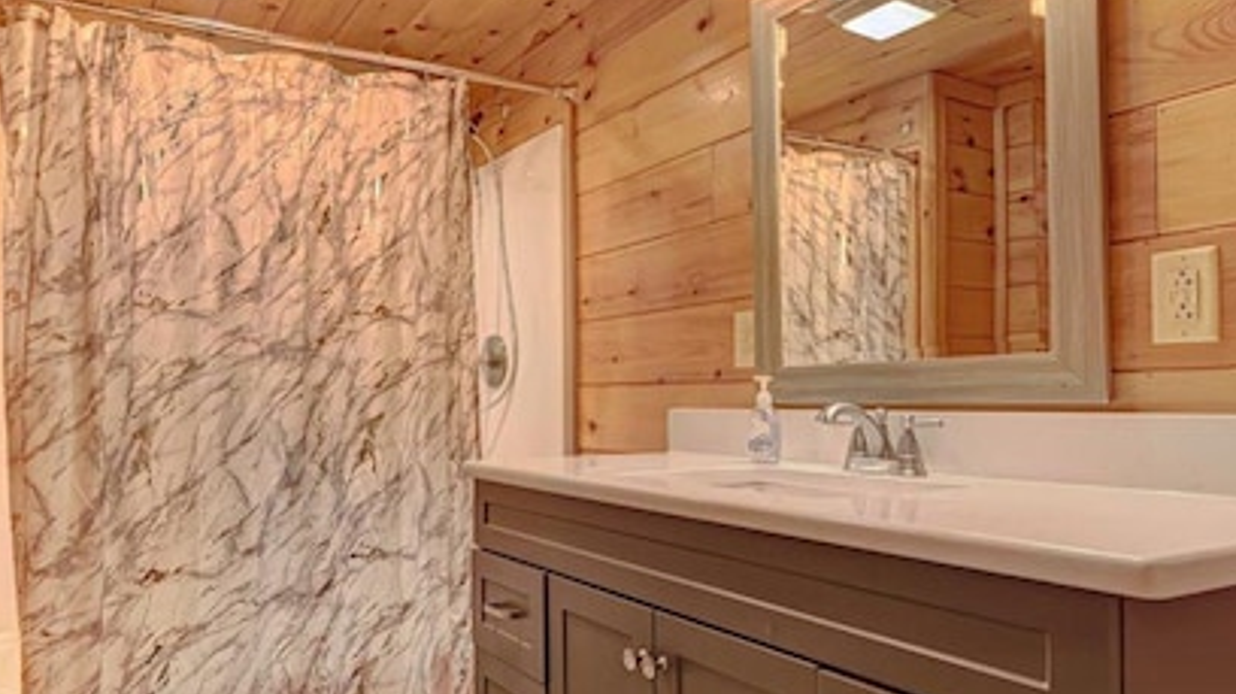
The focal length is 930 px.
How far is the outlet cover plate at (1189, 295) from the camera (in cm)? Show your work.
Edge pixels: (1184, 248), (1184, 344)
Real size ≈ 12.2 cm
Apparent size = 344 − 248 = 96 px
Distance from the camera = focal length × real size ÷ apparent size = 930 × 12.2 ÷ 96 = 118.2 cm
